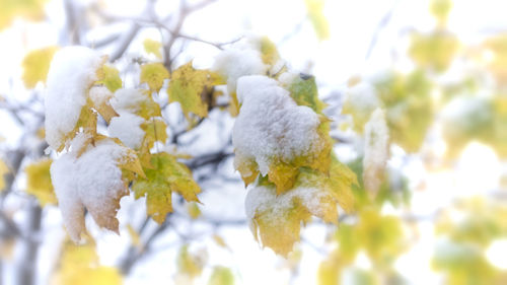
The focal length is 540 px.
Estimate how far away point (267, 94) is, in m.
0.511
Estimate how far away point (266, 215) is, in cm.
51.0
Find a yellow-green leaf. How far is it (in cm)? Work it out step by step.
Position in the image: (164, 185)
Edge pixels: (147, 213), (180, 163)
Size in the image = √((180 − 147)² + (213 − 163)²) = 60 px
Real size ≈ 6.5 cm
Distance = focal length × real size / size in the image = 540 × 6.5 / 60 = 58.5 cm
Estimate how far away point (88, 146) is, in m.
0.517
